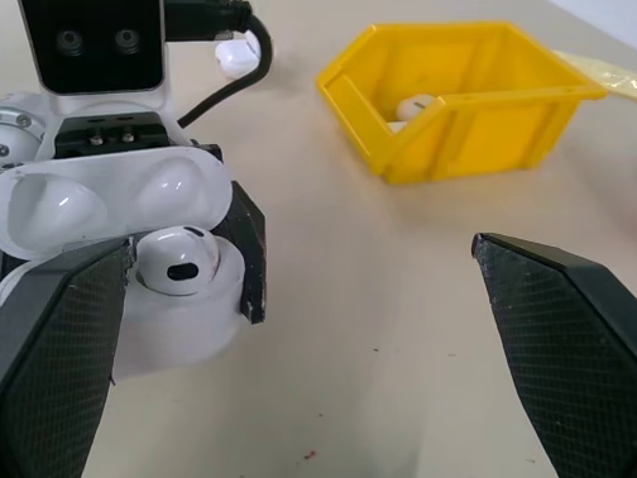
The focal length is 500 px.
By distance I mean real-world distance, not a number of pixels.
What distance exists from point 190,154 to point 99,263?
4.1 centimetres

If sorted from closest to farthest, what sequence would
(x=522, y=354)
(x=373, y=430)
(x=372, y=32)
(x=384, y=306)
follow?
(x=522, y=354) → (x=373, y=430) → (x=384, y=306) → (x=372, y=32)

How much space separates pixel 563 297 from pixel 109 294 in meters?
0.075

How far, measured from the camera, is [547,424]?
0.267 ft

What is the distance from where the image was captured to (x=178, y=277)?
11.2cm

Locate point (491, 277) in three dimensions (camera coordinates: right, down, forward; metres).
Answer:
(0.034, 0.007, 0.101)

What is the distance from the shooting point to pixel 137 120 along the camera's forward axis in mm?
162

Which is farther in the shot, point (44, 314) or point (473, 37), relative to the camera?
point (473, 37)

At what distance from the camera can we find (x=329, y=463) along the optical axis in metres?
0.220

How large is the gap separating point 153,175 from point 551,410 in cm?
9.0

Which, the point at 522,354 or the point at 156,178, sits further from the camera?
the point at 156,178

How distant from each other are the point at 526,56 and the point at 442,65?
6.6 centimetres

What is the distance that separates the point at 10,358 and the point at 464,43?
0.436 metres

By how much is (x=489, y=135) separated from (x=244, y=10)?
22.9 cm

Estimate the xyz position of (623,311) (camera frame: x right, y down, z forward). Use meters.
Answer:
(0.042, 0.010, 0.071)

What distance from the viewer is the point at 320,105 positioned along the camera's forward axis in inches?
16.66

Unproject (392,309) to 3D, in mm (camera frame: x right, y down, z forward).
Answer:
(41, 39, 284)

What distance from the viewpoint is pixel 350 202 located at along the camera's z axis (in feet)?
1.121

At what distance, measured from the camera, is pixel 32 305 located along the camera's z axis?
6.7 cm

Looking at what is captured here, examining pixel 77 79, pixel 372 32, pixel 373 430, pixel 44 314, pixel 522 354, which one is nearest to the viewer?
pixel 44 314

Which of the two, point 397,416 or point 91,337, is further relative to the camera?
point 397,416

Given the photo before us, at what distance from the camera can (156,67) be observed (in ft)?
0.546

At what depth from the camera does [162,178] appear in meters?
0.112
